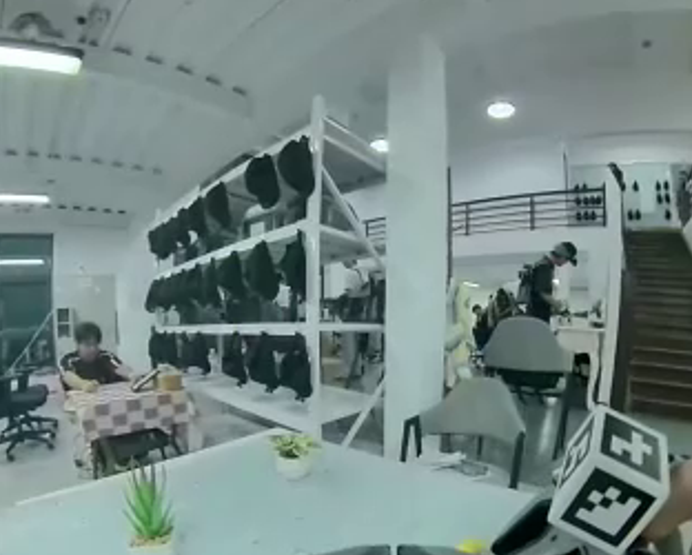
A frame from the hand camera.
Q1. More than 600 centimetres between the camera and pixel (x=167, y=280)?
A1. No

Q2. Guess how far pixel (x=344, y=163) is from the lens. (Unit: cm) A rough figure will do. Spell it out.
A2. One hundred seventy-eight centimetres

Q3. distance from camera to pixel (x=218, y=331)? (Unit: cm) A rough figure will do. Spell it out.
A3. One hundred eighty-nine centimetres

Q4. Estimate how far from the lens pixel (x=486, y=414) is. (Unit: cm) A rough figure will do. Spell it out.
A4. One hundred twenty-eight centimetres

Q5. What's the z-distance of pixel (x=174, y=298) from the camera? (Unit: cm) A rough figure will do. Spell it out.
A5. Two hundred twenty-seven centimetres

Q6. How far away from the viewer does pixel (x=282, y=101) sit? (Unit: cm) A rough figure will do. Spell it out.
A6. Three hundred two centimetres

